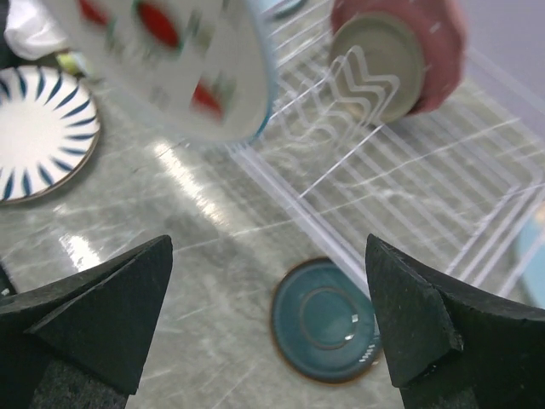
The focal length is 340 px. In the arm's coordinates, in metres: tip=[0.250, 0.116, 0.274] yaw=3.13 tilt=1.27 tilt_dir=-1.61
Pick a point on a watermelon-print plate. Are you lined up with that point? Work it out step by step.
Watermelon-print plate: pixel (193, 60)
Going straight down, the gripper lands at: (252, 305)
Gap right in the image ~ -0.051 m
Gap up in the image ~ 0.133 m
Image right, in the arm's axes = (cos(yaw), sin(yaw)) = (cos(3.13), sin(3.13)) = (-1.000, 0.012)
Image up, in the arm's axes = (-sin(yaw), cos(yaw)) = (-0.012, -1.000)
Move = gap right * image right + gap up * image up = -0.051 * (-1.000, 0.012) + 0.133 * (-0.012, -1.000) = (0.049, -0.134) m
Goal = tip + move = (0.250, 0.116) + (0.049, -0.134) = (0.299, -0.018) m
Distance to move = sqrt(0.049**2 + (-0.134)**2) = 0.143 m
Lined up (within 0.02 m)? 0.143 >= 0.02, so no
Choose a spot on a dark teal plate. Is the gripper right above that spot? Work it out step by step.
Dark teal plate: pixel (324, 328)
Going straight down, the gripper lands at: (252, 305)
Gap right in the image ~ 0.084 m
Gap up in the image ~ -0.025 m
Image right, in the arm's axes = (cos(yaw), sin(yaw)) = (cos(3.13), sin(3.13)) = (-1.000, 0.012)
Image up, in the arm's axes = (-sin(yaw), cos(yaw)) = (-0.012, -1.000)
Move = gap right * image right + gap up * image up = 0.084 * (-1.000, 0.012) + (-0.025) * (-0.012, -1.000) = (-0.084, 0.026) m
Goal = tip + move = (0.250, 0.116) + (-0.084, 0.026) = (0.166, 0.142) m
Distance to move = sqrt((-0.084)**2 + 0.026**2) = 0.088 m
Lined up (within 0.02 m)? 0.088 >= 0.02, so no
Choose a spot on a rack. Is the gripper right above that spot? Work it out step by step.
Rack: pixel (445, 183)
Going straight down, the gripper lands at: (252, 305)
Gap right in the image ~ 0.269 m
Gap up in the image ~ 0.171 m
Image right, in the arm's axes = (cos(yaw), sin(yaw)) = (cos(3.13), sin(3.13)) = (-1.000, 0.012)
Image up, in the arm's axes = (-sin(yaw), cos(yaw)) = (-0.012, -1.000)
Move = gap right * image right + gap up * image up = 0.269 * (-1.000, 0.012) + 0.171 * (-0.012, -1.000) = (-0.271, -0.168) m
Goal = tip + move = (0.250, 0.116) + (-0.271, -0.168) = (-0.021, -0.052) m
Distance to move = sqrt((-0.271)**2 + (-0.168)**2) = 0.319 m
Lined up (within 0.02 m)? 0.319 >= 0.02, so no
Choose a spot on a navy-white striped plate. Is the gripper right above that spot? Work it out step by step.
Navy-white striped plate: pixel (49, 123)
Going straight down, the gripper lands at: (252, 305)
Gap right in the image ~ -0.280 m
Gap up in the image ~ 0.226 m
Image right, in the arm's axes = (cos(yaw), sin(yaw)) = (cos(3.13), sin(3.13)) = (-1.000, 0.012)
Image up, in the arm's axes = (-sin(yaw), cos(yaw)) = (-0.012, -1.000)
Move = gap right * image right + gap up * image up = -0.280 * (-1.000, 0.012) + 0.226 * (-0.012, -1.000) = (0.277, -0.229) m
Goal = tip + move = (0.250, 0.116) + (0.277, -0.229) = (0.527, -0.113) m
Distance to move = sqrt(0.277**2 + (-0.229)**2) = 0.359 m
Lined up (within 0.02 m)? 0.359 >= 0.02, so no
